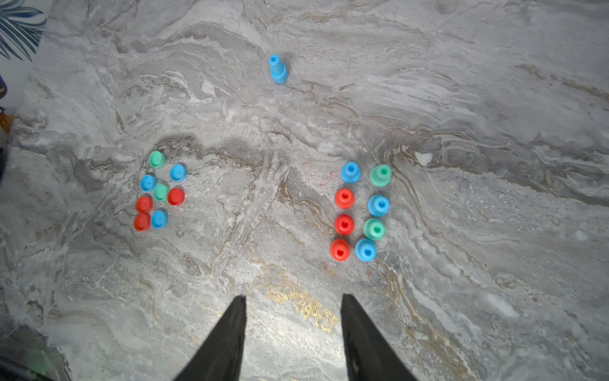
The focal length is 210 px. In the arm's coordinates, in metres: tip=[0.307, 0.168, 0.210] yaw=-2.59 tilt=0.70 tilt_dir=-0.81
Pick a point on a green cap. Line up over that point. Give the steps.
Green cap: pixel (373, 225)
Spot straight below the gripper: (321, 260)
Gap right in the image ~ 0.063 m
Gap up in the image ~ 0.043 m
Image right, in the arm's axes = (cos(yaw), sin(yaw)) = (cos(-2.59), sin(-2.59)) = (-0.852, -0.524)
Image up, in the arm's axes = (-sin(yaw), cos(yaw)) = (0.524, -0.852)
Move = gap right * image right + gap up * image up = 0.063 * (-0.852, -0.524) + 0.043 * (0.524, -0.852) = (-0.031, -0.070) m
New position = tip + move = (0.307, 0.168) + (-0.031, -0.070) = (0.276, 0.098) m
Distance to move = sqrt((-0.031)**2 + (-0.070)**2) = 0.077 m
Already lined up (within 0.02 m)? 0.077 >= 0.02, so no
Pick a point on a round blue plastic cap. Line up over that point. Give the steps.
Round blue plastic cap: pixel (350, 172)
Spot straight below the gripper: (321, 260)
Gap right in the image ~ 0.039 m
Gap up in the image ~ 0.103 m
Image right, in the arm's axes = (cos(yaw), sin(yaw)) = (cos(-2.59), sin(-2.59)) = (-0.852, -0.524)
Image up, in the arm's axes = (-sin(yaw), cos(yaw)) = (0.524, -0.852)
Move = gap right * image right + gap up * image up = 0.039 * (-0.852, -0.524) + 0.103 * (0.524, -0.852) = (0.021, -0.108) m
New position = tip + move = (0.307, 0.168) + (0.021, -0.108) = (0.328, 0.060) m
Distance to move = sqrt(0.021**2 + (-0.108)**2) = 0.110 m
Already lined up (within 0.02 m)? 0.110 >= 0.02, so no
